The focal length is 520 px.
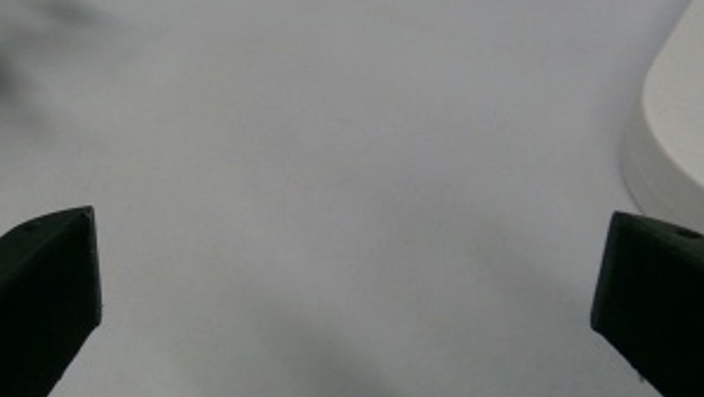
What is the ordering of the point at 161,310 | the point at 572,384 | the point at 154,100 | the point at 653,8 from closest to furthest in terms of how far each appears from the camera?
1. the point at 572,384
2. the point at 161,310
3. the point at 653,8
4. the point at 154,100

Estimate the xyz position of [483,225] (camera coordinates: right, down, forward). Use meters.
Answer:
(0.046, 0.010, 0.190)

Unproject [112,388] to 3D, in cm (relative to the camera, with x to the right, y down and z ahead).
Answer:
(-8.6, 6.8, 17.6)

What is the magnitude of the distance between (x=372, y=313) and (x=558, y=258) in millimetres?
64

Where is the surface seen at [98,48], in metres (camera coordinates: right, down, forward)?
(-0.166, -0.098, 0.317)

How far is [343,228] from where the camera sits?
0.655 ft

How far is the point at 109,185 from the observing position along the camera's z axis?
238mm

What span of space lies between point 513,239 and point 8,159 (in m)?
0.262

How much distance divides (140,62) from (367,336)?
22.2 centimetres

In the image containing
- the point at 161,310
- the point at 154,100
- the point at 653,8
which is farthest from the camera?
the point at 154,100

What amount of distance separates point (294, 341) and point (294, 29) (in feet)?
0.592

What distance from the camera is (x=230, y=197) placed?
0.220 metres

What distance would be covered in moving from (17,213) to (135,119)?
0.076 metres

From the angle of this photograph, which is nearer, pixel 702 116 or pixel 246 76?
pixel 702 116

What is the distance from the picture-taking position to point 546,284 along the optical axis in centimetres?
17.3

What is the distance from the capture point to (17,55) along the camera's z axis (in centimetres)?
33.3

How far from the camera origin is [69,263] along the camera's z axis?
66 mm

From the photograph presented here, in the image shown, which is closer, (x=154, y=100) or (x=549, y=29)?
(x=549, y=29)

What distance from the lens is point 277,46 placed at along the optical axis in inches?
10.97

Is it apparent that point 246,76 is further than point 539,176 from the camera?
Yes

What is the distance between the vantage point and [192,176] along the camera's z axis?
0.760ft

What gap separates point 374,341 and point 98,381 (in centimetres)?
10.1

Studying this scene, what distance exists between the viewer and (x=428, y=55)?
25.0 cm
